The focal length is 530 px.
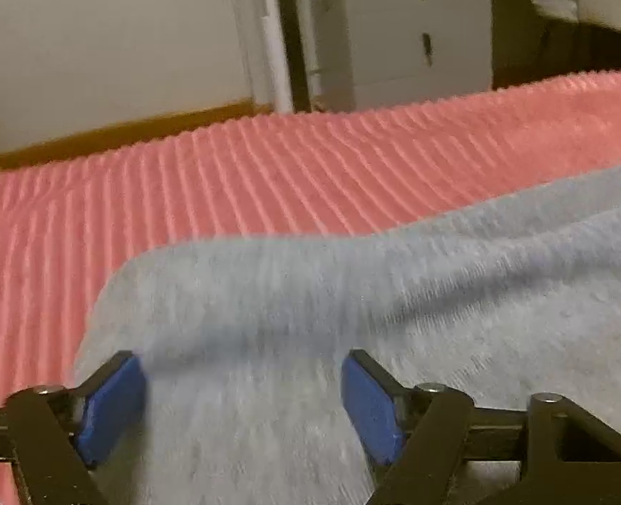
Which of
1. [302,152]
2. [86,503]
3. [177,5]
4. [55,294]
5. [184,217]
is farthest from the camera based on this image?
[177,5]

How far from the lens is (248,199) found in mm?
301

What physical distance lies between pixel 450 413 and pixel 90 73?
5.581ft

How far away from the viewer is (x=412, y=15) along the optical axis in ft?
3.89

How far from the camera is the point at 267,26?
133.7 centimetres

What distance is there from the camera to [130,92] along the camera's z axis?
1578 mm

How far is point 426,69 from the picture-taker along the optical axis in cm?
126.5

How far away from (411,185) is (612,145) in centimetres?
16.1

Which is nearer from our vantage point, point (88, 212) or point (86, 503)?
point (86, 503)

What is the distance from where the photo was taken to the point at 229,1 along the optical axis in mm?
1499

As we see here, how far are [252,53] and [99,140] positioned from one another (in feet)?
1.91

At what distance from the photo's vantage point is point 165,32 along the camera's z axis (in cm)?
150.8

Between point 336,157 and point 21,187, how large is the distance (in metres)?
0.23

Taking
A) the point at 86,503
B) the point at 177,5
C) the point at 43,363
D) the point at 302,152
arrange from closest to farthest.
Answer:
the point at 86,503 < the point at 43,363 < the point at 302,152 < the point at 177,5

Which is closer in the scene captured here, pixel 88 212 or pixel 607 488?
pixel 607 488

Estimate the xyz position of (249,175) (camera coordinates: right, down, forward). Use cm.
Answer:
(-3.7, -4.8, 32.4)

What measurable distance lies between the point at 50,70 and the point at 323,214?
61.41 inches

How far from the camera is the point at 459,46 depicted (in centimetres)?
125.0

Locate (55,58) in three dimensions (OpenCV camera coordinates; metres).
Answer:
(-0.795, -0.619, 1.460)

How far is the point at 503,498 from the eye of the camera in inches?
2.58

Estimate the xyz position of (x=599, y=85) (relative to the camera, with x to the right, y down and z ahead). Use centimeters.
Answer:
(27.0, -14.8, 41.7)

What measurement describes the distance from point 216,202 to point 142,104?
1.46 meters

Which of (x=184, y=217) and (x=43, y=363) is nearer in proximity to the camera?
(x=43, y=363)
